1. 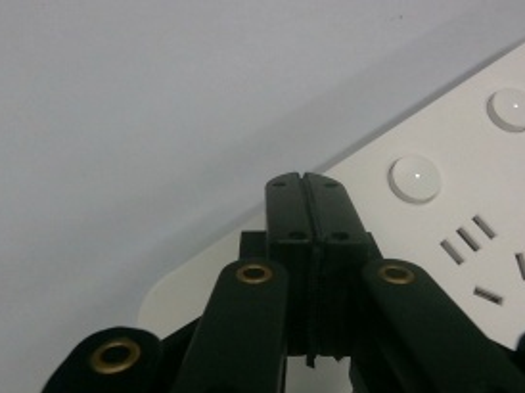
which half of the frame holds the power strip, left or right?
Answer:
right
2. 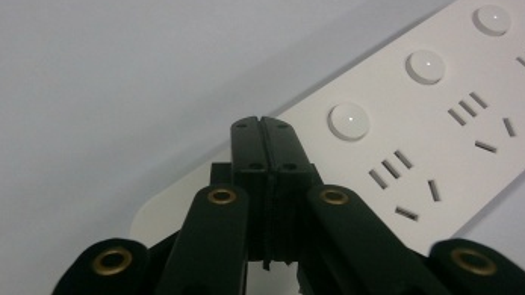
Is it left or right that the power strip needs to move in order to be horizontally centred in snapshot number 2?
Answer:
left
